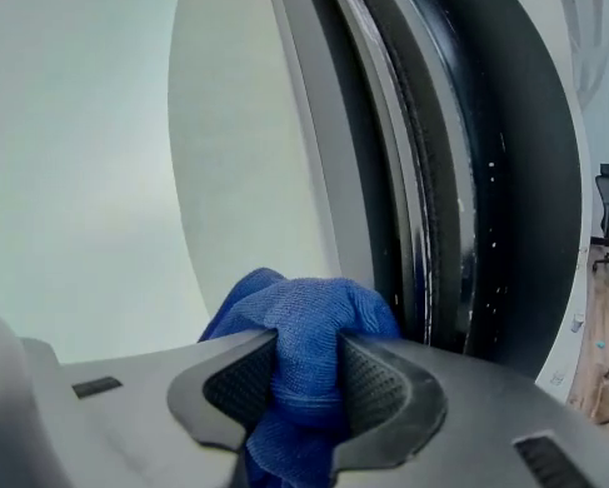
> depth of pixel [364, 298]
10.1 cm
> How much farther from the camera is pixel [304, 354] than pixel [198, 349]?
2.7 cm
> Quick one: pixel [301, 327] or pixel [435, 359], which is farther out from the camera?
pixel [301, 327]
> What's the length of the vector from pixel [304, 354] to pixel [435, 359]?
6.6 cm
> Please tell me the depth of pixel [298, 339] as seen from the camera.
9.7 cm
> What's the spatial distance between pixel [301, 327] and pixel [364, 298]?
3.8 cm
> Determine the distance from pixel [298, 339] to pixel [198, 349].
5.1 cm
